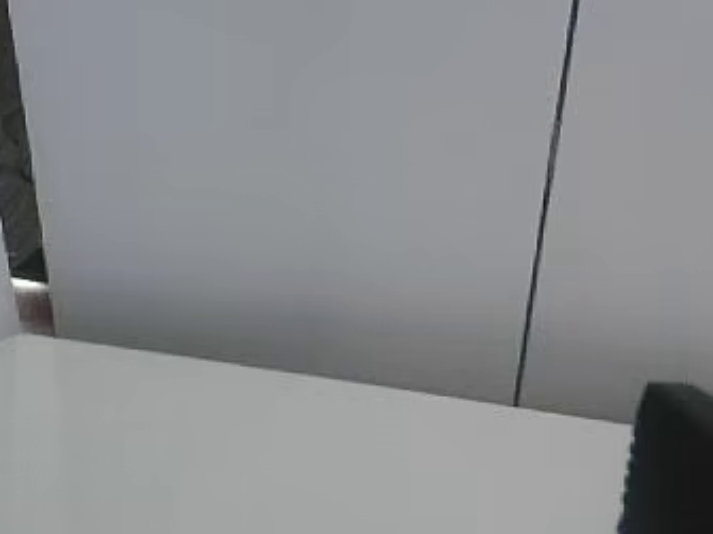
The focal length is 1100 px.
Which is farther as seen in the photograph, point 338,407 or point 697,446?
point 338,407

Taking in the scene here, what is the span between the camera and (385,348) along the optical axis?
86.8 centimetres

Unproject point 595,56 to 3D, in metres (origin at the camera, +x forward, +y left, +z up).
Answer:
(0.685, -0.148, 0.131)

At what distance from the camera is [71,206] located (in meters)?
0.826

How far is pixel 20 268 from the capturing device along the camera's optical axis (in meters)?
0.881

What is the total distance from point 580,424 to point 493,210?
158 millimetres

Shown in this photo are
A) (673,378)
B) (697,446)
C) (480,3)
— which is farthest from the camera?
(673,378)

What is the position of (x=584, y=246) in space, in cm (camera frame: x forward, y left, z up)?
(77.9, -15.9, 1.5)

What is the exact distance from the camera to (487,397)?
883 mm

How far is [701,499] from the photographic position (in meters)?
0.108

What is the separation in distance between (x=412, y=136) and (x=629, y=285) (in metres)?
0.191

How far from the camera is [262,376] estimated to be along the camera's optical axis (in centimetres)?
78.7

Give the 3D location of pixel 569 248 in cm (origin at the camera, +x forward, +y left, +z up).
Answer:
(78.1, -14.9, 1.3)

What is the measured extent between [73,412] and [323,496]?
0.602 ft

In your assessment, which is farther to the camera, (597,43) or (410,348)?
(410,348)

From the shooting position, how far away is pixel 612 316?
0.814 metres

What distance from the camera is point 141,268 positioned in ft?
2.799

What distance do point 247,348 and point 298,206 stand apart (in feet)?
0.493

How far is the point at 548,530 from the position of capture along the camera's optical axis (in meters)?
0.693

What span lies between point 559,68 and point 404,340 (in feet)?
0.858

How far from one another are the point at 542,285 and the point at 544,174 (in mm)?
94

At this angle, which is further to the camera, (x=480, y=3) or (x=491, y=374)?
(x=491, y=374)

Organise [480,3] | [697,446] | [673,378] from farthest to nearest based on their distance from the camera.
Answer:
1. [673,378]
2. [480,3]
3. [697,446]
